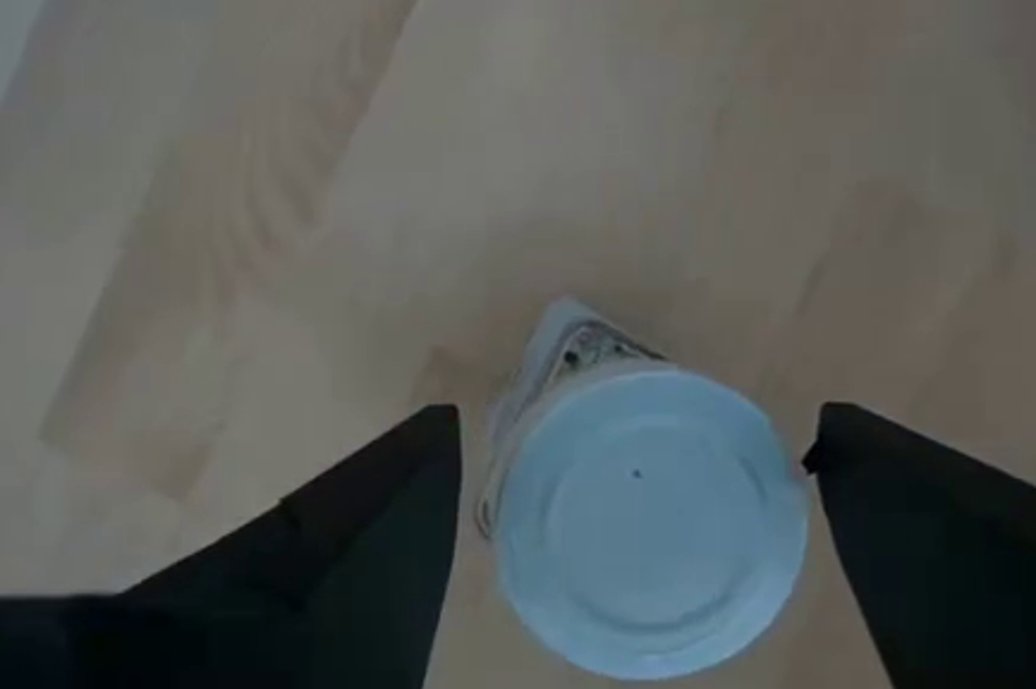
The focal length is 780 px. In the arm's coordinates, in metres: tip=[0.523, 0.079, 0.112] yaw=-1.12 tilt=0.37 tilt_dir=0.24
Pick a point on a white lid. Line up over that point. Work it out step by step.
White lid: pixel (632, 517)
Spot straight below the gripper: (643, 430)
Gap right in the image ≈ -0.003 m
Gap up in the image ≈ -0.010 m
Image right, in the arm's axes = (cos(yaw), sin(yaw)) = (cos(-1.12), sin(-1.12)) = (0.436, -0.900)
Image up, in the arm's axes = (-sin(yaw), cos(yaw)) = (0.900, 0.436)
Move = gap right × image right + gap up × image up = -0.003 × (0.436, -0.900) + (-0.010) × (0.900, 0.436) = (-0.010, -0.002) m
Target = tip + move = (0.523, 0.079) + (-0.010, -0.002) = (0.513, 0.077) m
Distance to move = √((-0.010)² + (-0.002)²) = 0.010 m
Lined up before the move (within 0.02 m)? 0.010 < 0.02, so yes
